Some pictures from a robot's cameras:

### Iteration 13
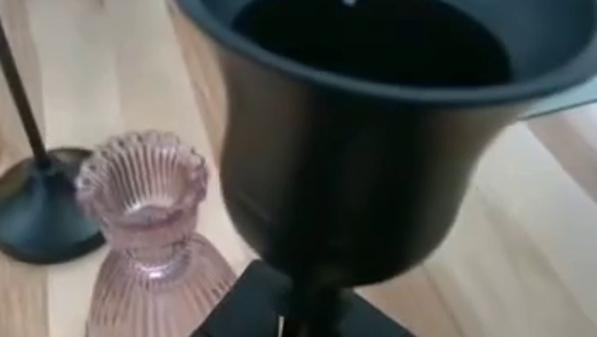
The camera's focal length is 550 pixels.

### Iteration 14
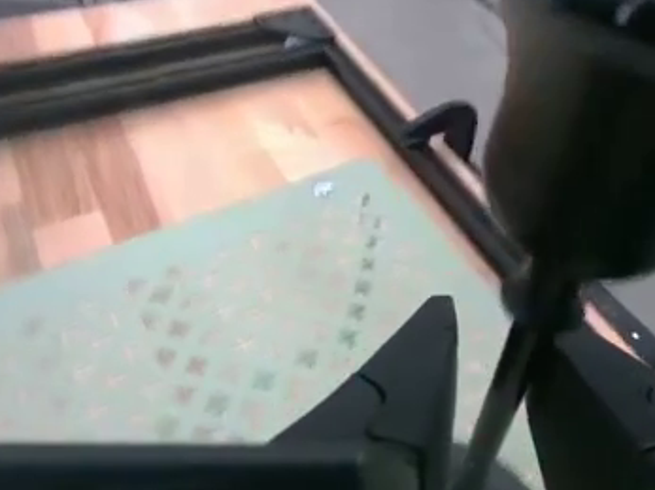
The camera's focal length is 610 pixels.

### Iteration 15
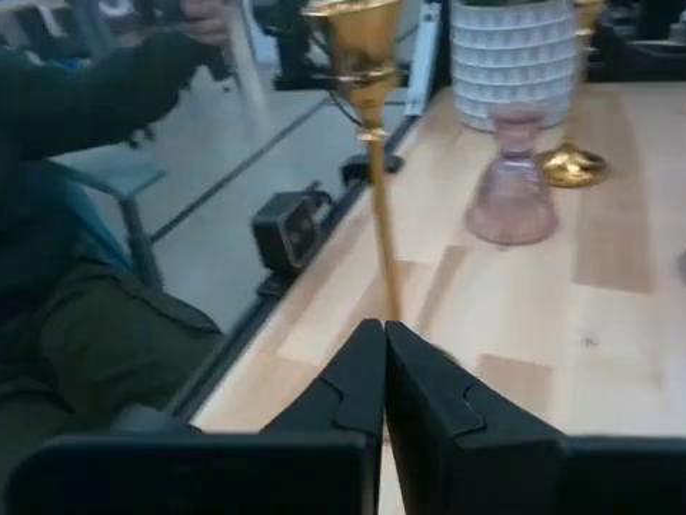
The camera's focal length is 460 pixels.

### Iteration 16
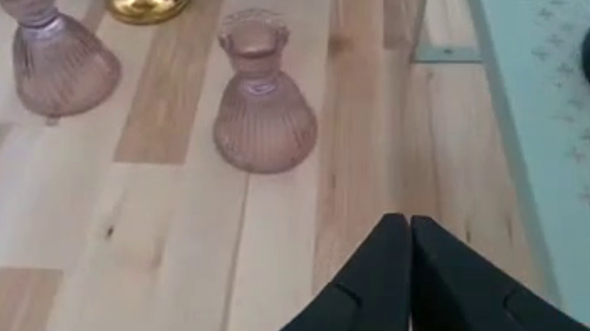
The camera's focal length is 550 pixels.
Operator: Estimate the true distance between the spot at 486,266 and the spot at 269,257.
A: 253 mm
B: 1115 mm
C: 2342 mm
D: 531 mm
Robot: A: 253 mm
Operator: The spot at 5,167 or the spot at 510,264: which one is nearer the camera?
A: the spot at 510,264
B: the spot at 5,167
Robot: A: the spot at 510,264
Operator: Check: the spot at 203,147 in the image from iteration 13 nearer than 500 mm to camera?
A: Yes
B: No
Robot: A: Yes
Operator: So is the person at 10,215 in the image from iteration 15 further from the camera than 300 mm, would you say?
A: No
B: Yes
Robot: B: Yes
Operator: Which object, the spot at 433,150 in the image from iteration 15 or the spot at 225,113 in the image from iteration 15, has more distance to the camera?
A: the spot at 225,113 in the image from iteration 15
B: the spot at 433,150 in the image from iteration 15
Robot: A: the spot at 225,113 in the image from iteration 15
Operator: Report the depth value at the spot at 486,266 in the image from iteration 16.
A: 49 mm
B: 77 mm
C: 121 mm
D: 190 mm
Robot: B: 77 mm
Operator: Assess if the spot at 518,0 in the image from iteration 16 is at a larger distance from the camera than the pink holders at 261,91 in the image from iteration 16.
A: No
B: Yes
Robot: A: No
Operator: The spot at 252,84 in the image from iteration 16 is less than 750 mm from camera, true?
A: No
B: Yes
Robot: B: Yes
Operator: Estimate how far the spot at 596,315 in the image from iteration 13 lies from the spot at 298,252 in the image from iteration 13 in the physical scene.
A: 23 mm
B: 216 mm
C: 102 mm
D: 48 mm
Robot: B: 216 mm
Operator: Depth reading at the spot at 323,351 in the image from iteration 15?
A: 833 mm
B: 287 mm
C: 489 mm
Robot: B: 287 mm
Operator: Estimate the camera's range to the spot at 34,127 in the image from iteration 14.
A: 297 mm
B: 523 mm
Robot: B: 523 mm
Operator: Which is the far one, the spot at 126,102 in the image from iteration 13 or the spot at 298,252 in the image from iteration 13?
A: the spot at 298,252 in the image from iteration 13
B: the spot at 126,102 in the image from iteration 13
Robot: B: the spot at 126,102 in the image from iteration 13
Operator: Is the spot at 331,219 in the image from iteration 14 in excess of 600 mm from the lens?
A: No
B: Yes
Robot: A: No
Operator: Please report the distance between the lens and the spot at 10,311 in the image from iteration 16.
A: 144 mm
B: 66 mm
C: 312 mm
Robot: C: 312 mm
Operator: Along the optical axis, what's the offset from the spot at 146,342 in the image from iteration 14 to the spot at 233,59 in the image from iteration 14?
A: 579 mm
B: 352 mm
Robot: B: 352 mm
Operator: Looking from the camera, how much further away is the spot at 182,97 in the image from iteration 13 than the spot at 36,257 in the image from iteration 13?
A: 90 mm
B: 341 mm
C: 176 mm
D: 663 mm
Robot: A: 90 mm
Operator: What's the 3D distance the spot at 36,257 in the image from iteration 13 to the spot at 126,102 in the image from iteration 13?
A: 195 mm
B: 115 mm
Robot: B: 115 mm
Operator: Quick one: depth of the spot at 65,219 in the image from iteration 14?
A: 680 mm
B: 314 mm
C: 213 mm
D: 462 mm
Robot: D: 462 mm
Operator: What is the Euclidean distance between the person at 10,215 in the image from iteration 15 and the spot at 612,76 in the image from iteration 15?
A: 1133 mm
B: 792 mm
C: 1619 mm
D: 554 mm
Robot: B: 792 mm
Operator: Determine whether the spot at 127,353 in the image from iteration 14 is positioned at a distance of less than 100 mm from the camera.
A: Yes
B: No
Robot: B: No
